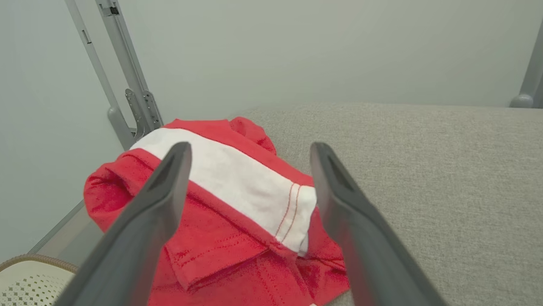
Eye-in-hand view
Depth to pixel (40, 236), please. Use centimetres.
65.4cm.
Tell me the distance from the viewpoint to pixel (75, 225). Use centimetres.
74.3cm.
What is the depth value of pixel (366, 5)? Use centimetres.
62.2cm.
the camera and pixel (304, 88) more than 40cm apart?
Yep.
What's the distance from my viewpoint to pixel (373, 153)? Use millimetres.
331mm.
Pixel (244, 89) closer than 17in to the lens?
Nope.
